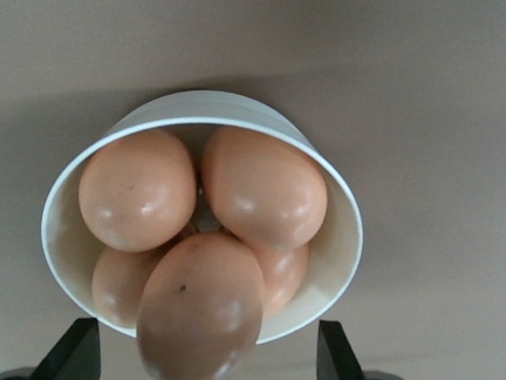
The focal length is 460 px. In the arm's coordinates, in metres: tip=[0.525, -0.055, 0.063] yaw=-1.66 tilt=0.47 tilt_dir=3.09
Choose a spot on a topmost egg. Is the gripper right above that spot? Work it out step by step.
Topmost egg: at (199, 312)
Spot straight below the gripper: (212, 337)
Gap right in the picture ≈ -0.002 m
Gap up in the picture ≈ 0.025 m
Picture right, in the arm's axes = (cos(yaw), sin(yaw)) = (cos(-1.66), sin(-1.66)) = (-0.089, -0.996)
Picture up, in the arm's axes = (-sin(yaw), cos(yaw)) = (0.996, -0.089)
Move = gap right × picture right + gap up × picture up = -0.002 × (-0.089, -0.996) + 0.025 × (0.996, -0.089) = (0.025, 0.000) m
New position = tip + move = (0.525, -0.055) + (0.025, 0.000) = (0.550, -0.055) m
Distance to move = √(0.025² + 0.000²) = 0.025 m
Lined up (within 0.02 m)? 0.025 ≥ 0.02, so no
